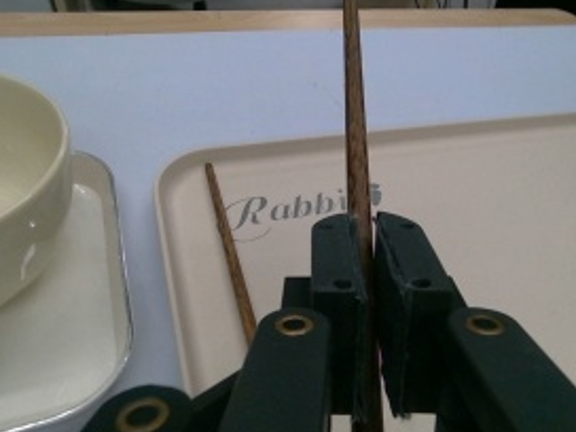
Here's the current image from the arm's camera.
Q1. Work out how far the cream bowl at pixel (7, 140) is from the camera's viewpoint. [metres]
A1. 0.225

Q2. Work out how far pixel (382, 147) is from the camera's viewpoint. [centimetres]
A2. 31.1

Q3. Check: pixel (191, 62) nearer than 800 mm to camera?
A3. yep

